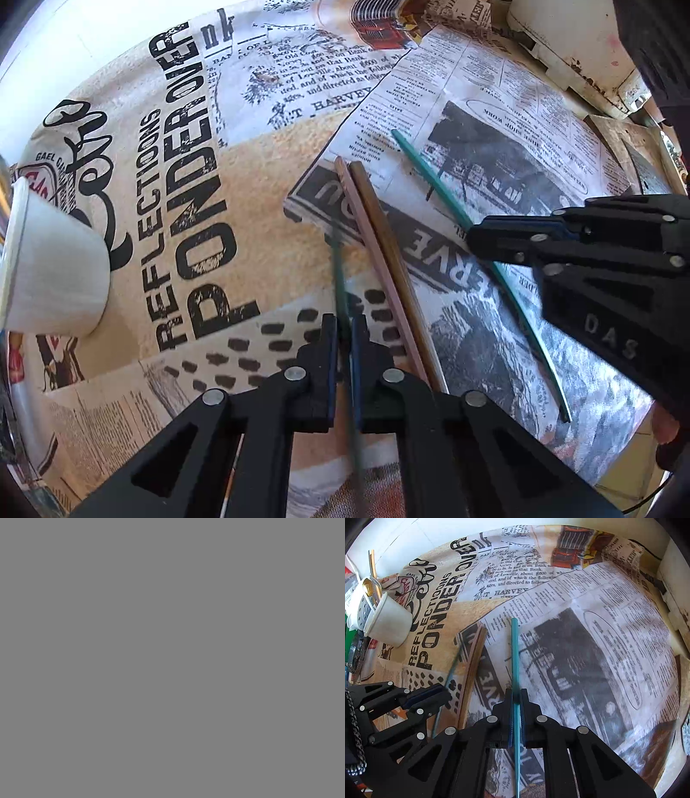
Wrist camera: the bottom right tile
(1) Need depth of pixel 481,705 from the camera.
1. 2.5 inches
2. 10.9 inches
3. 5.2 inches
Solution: 3
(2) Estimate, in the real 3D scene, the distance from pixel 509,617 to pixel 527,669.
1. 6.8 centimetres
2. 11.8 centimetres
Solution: 1
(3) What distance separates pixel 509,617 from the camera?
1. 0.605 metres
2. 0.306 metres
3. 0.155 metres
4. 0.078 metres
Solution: 3
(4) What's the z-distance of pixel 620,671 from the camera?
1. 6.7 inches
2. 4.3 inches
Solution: 2
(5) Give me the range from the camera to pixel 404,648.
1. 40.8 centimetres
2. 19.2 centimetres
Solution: 2
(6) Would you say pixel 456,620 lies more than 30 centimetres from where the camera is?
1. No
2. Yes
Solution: 1
